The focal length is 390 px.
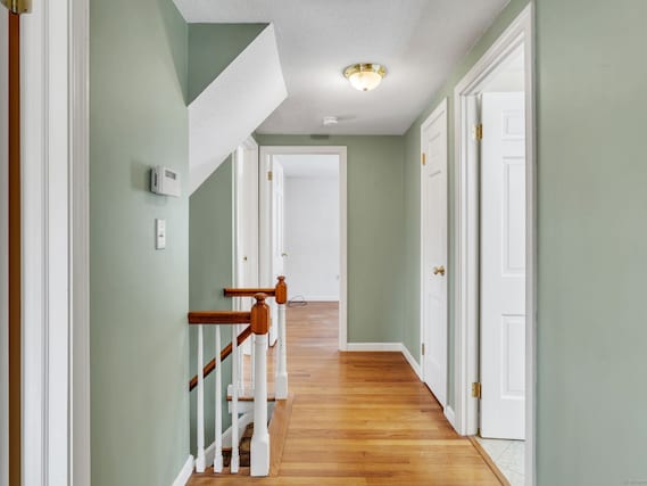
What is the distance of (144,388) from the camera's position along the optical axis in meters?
1.45

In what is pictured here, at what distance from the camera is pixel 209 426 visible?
2.86 m

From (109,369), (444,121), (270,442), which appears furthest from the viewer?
(444,121)

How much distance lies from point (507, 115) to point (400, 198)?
5.78ft

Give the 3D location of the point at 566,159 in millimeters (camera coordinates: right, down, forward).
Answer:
(834, -285, 1335)

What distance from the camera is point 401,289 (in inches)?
155

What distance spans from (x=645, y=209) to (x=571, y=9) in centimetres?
75

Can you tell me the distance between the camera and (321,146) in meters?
3.89

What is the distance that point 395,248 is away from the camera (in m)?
3.96

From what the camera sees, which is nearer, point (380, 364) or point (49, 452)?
point (49, 452)

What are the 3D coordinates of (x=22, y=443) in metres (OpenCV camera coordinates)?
(-0.77, 0.51, 0.97)

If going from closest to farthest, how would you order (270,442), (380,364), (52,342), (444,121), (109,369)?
1. (52,342)
2. (109,369)
3. (270,442)
4. (444,121)
5. (380,364)

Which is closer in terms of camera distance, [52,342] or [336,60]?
[52,342]

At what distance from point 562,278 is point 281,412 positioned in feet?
6.18

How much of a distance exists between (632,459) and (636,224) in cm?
63

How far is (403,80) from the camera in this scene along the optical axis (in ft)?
8.50

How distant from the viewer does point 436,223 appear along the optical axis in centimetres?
286

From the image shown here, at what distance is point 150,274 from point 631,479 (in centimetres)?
165

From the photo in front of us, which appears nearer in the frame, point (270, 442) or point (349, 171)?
point (270, 442)

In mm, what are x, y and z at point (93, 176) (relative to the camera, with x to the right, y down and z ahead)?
(-674, -193, 1127)

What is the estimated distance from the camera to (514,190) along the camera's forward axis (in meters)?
2.26

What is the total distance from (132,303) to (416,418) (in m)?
1.96

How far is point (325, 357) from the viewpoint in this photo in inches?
147
